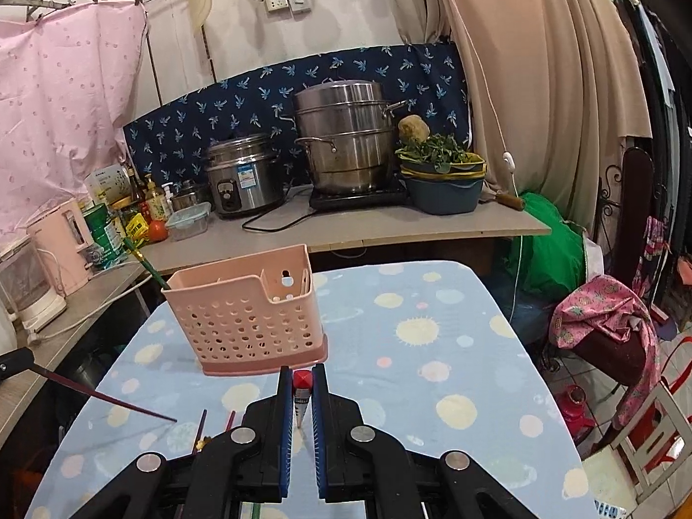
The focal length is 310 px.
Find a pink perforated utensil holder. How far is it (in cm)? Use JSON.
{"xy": [247, 315], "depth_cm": 35.9}
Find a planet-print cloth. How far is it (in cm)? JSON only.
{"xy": [430, 360], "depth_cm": 35.7}
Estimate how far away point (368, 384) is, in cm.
34.8
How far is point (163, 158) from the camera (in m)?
1.155
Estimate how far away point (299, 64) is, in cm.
88.1
